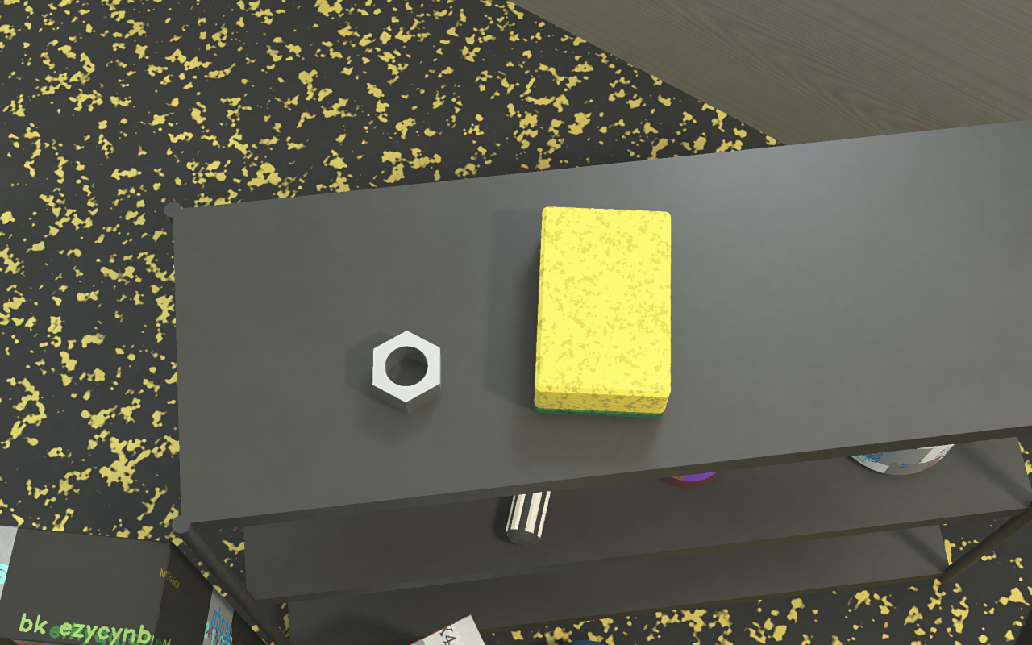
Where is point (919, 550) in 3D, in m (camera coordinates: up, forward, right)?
(-0.166, 1.006, 0.294)

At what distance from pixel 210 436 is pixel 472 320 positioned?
0.140 m

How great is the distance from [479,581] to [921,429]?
0.417 m

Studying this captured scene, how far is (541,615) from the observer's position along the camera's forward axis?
38.83 inches

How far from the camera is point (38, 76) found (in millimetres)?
1182

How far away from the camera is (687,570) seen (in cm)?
100.0

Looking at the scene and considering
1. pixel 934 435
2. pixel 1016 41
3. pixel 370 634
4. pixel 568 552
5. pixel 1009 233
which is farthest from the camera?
pixel 370 634

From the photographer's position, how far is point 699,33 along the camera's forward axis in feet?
3.602

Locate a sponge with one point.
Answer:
(604, 313)

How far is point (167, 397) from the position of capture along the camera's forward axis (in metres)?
1.068

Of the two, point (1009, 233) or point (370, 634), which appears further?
point (370, 634)

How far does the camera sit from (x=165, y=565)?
68.9 cm

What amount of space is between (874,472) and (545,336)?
294mm

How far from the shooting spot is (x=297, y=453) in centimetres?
66.4

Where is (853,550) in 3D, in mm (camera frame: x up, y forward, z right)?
(-166, 1006, 246)

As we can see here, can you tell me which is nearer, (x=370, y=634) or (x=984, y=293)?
(x=984, y=293)

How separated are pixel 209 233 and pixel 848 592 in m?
0.558

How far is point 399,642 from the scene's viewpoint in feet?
3.256
